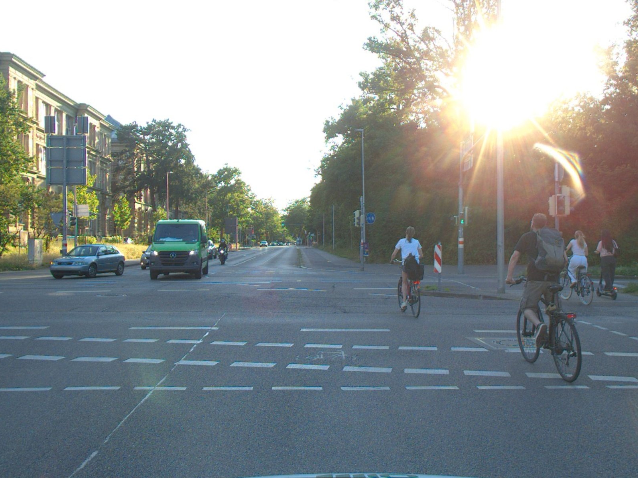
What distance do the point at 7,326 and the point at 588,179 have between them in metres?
32.2

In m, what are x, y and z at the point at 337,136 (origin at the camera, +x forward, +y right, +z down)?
(50.70, 1.48, -7.71)

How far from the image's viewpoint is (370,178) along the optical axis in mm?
48124

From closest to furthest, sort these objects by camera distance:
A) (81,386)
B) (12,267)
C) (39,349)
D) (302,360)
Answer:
(81,386) → (302,360) → (39,349) → (12,267)

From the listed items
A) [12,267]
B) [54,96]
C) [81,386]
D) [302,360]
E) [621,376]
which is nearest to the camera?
[81,386]

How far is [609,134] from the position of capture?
139 feet

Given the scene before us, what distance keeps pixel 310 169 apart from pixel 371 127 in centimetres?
560

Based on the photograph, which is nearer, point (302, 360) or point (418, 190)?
point (302, 360)

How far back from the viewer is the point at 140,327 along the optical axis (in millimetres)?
11531

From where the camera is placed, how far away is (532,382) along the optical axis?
279 inches

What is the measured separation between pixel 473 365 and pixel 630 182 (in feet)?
105

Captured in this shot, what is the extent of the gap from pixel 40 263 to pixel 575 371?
113ft

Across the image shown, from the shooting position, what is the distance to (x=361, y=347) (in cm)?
937

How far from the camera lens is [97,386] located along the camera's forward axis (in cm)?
690

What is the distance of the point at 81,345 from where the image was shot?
378 inches

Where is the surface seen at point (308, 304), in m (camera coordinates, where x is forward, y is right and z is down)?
(15.50, -0.24, 1.50)

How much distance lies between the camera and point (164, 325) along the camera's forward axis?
1182 centimetres

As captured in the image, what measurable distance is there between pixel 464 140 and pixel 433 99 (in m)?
9.38

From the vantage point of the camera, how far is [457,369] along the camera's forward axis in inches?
307

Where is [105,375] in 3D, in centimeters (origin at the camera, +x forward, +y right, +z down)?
(736, -242, 148)

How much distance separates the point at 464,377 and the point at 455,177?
3295 centimetres

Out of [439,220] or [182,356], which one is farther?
[439,220]

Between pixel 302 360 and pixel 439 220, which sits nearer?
pixel 302 360
